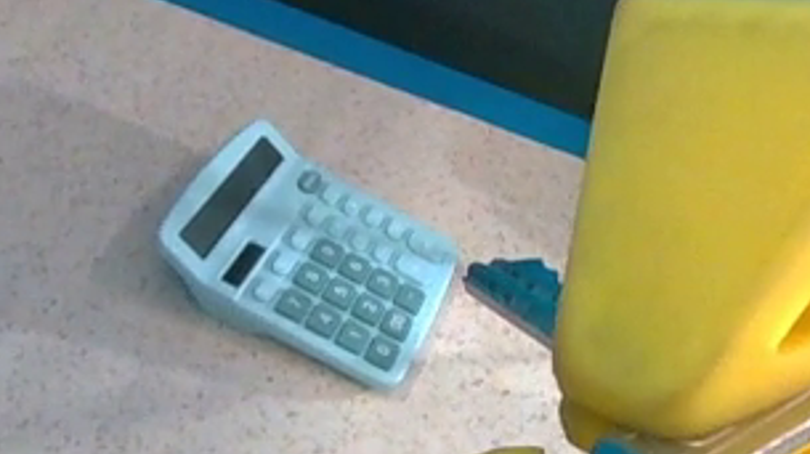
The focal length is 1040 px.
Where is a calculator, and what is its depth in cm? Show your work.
Pixel: (280, 248)
Edge pixels: (189, 186), (425, 338)
Span in pixels = sqrt((425 - 189)^2 + (338 - 186)^2) = 281 px
Actual span ≈ 14.7 cm
Depth = focal length * actual span / span in pixels = 1040 * 14.7 / 281 = 54.4 cm
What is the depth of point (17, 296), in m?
0.501
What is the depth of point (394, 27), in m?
0.786
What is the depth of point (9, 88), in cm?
61.1
